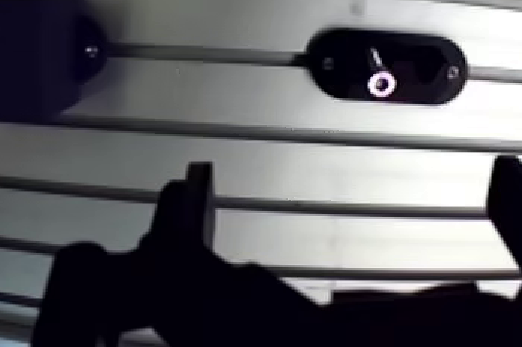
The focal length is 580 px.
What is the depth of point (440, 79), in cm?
33.9
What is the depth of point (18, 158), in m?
0.387
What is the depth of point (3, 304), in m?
0.412
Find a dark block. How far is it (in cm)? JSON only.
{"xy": [5, 48], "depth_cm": 30.2}
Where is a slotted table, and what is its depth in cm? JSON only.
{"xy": [219, 143], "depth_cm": 38.0}
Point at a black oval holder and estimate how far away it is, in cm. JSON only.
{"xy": [433, 66], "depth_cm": 33.7}
